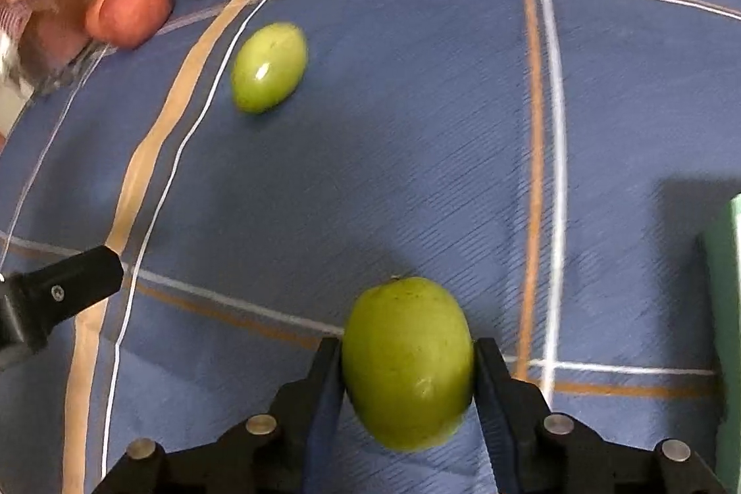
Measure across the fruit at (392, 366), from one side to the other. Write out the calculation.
Physical span ≈ 3.5 cm
Opposite edges: (343, 374), (472, 355)
Apparent span = √((472 - 343)² + (374 - 355)²) = 130 px
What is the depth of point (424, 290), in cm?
10.9
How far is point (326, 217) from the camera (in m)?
0.17
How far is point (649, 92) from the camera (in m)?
0.16
